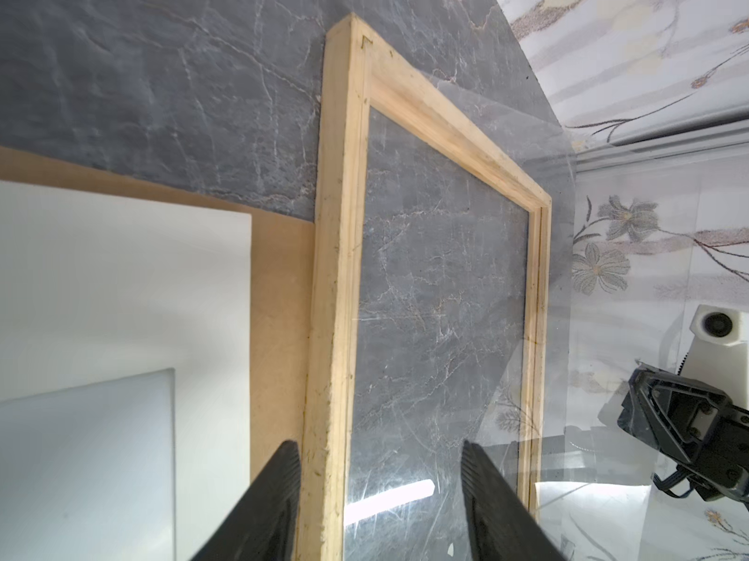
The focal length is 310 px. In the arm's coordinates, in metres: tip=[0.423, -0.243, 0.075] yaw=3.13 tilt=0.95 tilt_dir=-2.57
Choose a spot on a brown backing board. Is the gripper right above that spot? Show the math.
Brown backing board: pixel (280, 335)
Going straight down, the gripper lands at: (269, 405)
Error right in the image ≈ 0.005 m
Error up in the image ≈ 0.027 m
Image right, in the arm's axes = (cos(yaw), sin(yaw)) = (cos(3.13), sin(3.13)) = (-1.000, 0.012)
Image up, in the arm's axes = (-sin(yaw), cos(yaw)) = (-0.012, -1.000)
Move = error right × image right + error up × image up = 0.005 × (-1.000, 0.012) + 0.027 × (-0.012, -1.000) = (-0.005, -0.027) m
New position = tip + move = (0.423, -0.243) + (-0.005, -0.027) = (0.418, -0.270) m
Distance to move = √((-0.005)² + (-0.027)²) = 0.027 m
Lined up (within 0.02 m)? 0.027 ≥ 0.02, so no
